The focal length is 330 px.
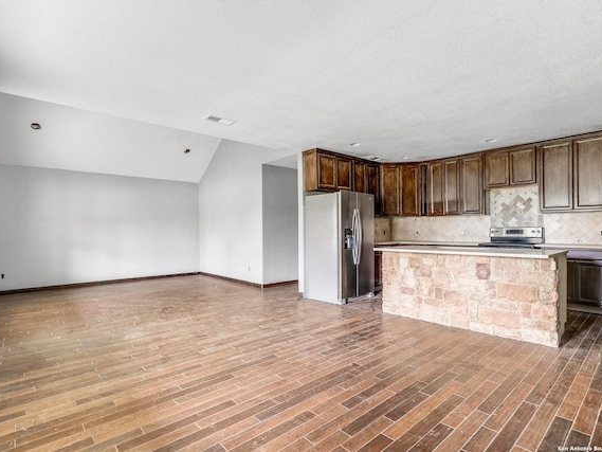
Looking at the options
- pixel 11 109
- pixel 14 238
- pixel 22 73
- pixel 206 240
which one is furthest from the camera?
pixel 206 240

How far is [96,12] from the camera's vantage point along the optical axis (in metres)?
2.06

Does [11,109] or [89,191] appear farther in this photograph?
[89,191]

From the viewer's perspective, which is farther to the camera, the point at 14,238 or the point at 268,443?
the point at 14,238

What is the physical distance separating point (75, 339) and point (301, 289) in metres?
3.42

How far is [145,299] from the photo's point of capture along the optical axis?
5.96 meters

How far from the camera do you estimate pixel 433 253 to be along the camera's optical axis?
409cm

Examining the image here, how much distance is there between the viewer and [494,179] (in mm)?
5541

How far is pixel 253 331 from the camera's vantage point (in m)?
3.90

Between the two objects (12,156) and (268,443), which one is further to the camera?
(12,156)

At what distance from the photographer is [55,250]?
23.5ft

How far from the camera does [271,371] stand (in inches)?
110

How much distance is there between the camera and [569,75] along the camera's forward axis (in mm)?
2830

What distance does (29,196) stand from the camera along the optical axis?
22.7 ft

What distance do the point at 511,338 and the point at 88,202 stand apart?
8.39 meters

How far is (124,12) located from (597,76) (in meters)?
3.81

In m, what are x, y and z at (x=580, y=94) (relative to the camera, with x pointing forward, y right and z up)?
(3.24, 2.83, 1.33)

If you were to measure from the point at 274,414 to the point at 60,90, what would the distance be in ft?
11.3

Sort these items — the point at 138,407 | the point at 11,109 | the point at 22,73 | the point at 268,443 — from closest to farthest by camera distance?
the point at 268,443 → the point at 138,407 → the point at 22,73 → the point at 11,109

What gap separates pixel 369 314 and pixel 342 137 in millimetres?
2607

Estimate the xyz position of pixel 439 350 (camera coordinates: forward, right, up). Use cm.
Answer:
(315, 135, -122)

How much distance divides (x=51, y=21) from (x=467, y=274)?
437 centimetres

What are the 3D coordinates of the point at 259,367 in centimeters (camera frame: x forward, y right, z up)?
(288, -36, -124)
